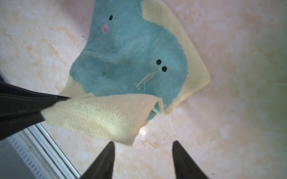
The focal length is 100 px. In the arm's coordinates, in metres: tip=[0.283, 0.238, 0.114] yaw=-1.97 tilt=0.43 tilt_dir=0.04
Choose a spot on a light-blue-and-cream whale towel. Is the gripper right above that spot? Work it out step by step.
Light-blue-and-cream whale towel: pixel (127, 58)
Where the gripper would land: (151, 112)
Offset right in the image ≈ -0.041 m
Offset up in the image ≈ 0.093 m
Image right, in the arm's axes = (cos(yaw), sin(yaw)) = (cos(-1.97), sin(-1.97)) = (-0.389, -0.921)
Image up, in the arm's axes = (-sin(yaw), cos(yaw)) = (0.921, -0.389)
Move = offset right × image right + offset up × image up = -0.041 × (-0.389, -0.921) + 0.093 × (0.921, -0.389) = (0.102, 0.002) m
New position = tip + move = (0.283, 0.238) + (0.102, 0.002) = (0.385, 0.240) m
Distance to move = √(0.102² + 0.002²) = 0.102 m
Lined up (within 0.02 m)? 0.102 ≥ 0.02, so no
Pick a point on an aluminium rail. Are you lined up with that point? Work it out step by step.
Aluminium rail: pixel (51, 147)
Where the gripper would land: (151, 112)
Offset right in the image ≈ -0.264 m
Offset up in the image ≈ -0.104 m
Image right, in the arm's axes = (cos(yaw), sin(yaw)) = (cos(-1.97), sin(-1.97)) = (-0.389, -0.921)
Image up, in the arm's axes = (-sin(yaw), cos(yaw)) = (0.921, -0.389)
Move = offset right × image right + offset up × image up = -0.264 × (-0.389, -0.921) + (-0.104) × (0.921, -0.389) = (0.007, 0.284) m
New position = tip + move = (0.283, 0.238) + (0.007, 0.284) = (0.290, 0.522) m
Distance to move = √(0.007² + 0.284²) = 0.284 m
Lined up (within 0.02 m)? 0.284 ≥ 0.02, so no
